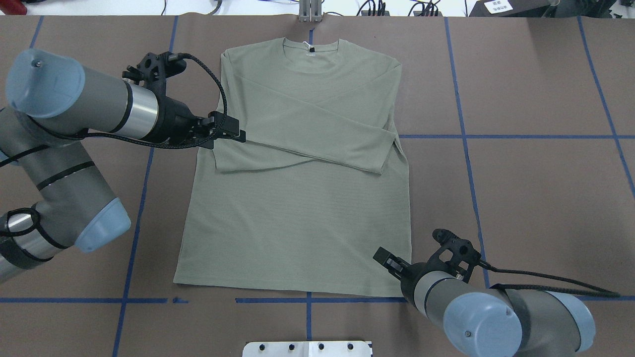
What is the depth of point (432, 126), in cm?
91.3
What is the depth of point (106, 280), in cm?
76.6
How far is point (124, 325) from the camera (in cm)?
73.5
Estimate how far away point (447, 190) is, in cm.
85.2
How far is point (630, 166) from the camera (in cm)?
87.8
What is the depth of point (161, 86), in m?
0.508
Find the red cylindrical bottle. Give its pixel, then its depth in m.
(9, 7), 1.119 m
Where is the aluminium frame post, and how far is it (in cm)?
(310, 11), 98.9 cm
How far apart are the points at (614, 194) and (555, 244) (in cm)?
21.6
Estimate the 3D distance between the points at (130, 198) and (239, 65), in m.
0.453
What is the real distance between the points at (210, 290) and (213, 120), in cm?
40.7
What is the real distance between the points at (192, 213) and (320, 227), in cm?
30.2
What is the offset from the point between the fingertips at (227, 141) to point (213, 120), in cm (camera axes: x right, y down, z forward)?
0.8, -1.9, -11.9
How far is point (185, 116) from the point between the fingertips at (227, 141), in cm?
13.8
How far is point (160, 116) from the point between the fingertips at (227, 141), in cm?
17.5
